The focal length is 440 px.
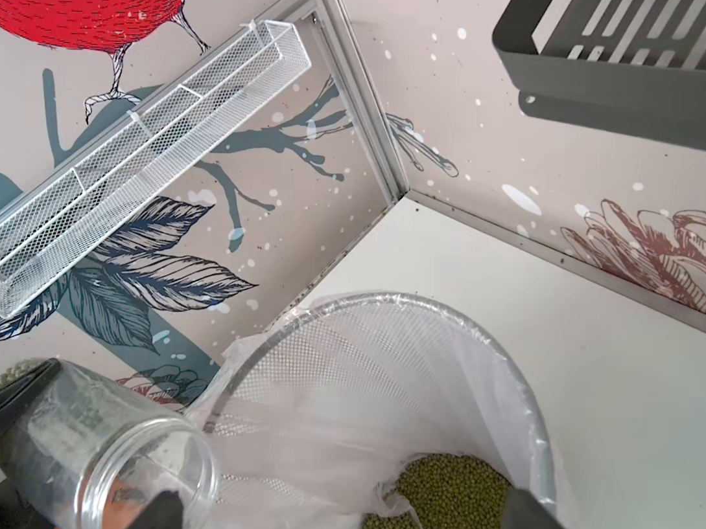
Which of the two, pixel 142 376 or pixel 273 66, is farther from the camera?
pixel 142 376

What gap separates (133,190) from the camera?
51.4 cm

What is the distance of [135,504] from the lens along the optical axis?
0.683ft

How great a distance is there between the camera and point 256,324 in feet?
2.632

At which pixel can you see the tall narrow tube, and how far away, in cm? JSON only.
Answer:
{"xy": [111, 452], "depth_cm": 20.4}

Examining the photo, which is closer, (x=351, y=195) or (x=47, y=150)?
(x=47, y=150)

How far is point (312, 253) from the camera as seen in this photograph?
82.3 cm

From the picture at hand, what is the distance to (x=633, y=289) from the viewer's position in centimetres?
56.1

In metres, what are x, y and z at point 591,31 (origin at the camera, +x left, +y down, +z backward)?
(-0.163, -0.149, -0.304)

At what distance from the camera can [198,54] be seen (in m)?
0.577

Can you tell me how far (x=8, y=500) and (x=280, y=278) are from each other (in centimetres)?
57.5

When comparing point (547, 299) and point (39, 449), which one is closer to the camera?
point (39, 449)

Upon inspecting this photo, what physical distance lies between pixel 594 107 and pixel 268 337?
0.267 m

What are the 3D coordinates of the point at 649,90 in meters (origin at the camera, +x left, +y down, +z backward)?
(-0.151, -0.083, -0.228)

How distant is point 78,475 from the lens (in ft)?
0.659

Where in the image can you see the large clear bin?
(388, 299)

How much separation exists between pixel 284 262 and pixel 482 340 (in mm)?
557

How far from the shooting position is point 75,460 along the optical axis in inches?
8.11

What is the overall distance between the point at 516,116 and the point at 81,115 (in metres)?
0.536
